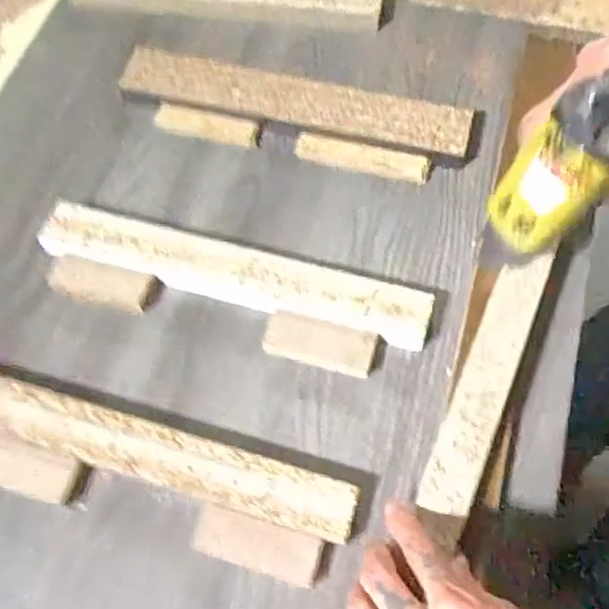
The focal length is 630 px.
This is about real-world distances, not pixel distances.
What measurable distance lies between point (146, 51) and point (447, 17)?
11.42 inches

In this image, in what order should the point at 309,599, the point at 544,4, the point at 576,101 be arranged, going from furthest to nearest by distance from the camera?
the point at 544,4 → the point at 309,599 → the point at 576,101

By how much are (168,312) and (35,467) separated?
14.4 cm

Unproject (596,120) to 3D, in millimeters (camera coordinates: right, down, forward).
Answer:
(136, -85, 294)

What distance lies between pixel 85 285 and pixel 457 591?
0.345m

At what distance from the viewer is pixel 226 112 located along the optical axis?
0.555 meters

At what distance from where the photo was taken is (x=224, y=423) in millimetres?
457

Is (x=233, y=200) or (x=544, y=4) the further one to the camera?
(x=544, y=4)

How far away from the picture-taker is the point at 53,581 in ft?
1.370

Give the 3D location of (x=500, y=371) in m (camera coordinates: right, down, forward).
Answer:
(0.132, 0.045, 0.425)

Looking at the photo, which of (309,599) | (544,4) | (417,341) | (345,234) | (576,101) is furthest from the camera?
(544,4)

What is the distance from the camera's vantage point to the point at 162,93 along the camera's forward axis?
1.846 feet

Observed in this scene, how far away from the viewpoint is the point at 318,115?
0.545 metres

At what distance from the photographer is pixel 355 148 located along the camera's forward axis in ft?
1.759

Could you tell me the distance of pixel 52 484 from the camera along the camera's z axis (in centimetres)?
43.3

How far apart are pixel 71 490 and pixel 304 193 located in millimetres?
292

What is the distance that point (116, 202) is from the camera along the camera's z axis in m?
0.557

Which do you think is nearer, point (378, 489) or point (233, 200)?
point (378, 489)

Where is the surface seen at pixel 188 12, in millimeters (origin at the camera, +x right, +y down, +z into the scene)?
(-114, -288, 623)

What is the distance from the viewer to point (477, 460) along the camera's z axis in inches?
15.85

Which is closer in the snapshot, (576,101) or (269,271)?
(576,101)

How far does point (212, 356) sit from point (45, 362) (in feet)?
0.402

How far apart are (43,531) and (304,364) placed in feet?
0.693
